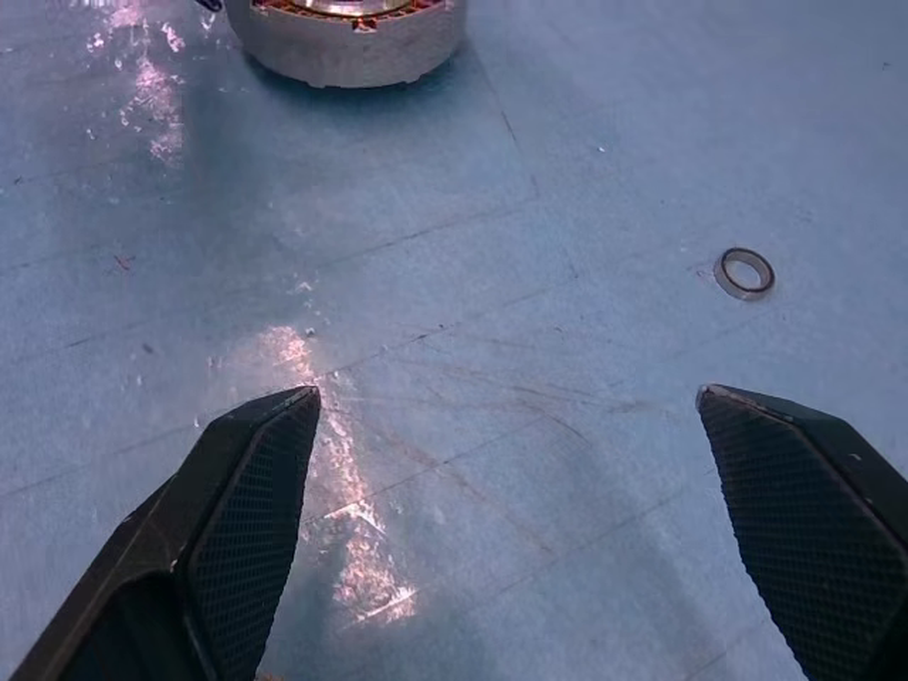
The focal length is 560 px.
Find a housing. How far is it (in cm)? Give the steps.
Pixel: (348, 43)
Endpoints: (243, 43), (458, 43)
Span in the image = 458 - 243 = 215 px
Physical span ≈ 8.4 cm
Depth = focal length · physical span / span in the image = 560 · 8.4 / 215 = 21.9 cm
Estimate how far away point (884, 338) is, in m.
0.188
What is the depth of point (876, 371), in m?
0.181
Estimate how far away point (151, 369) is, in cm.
15.6
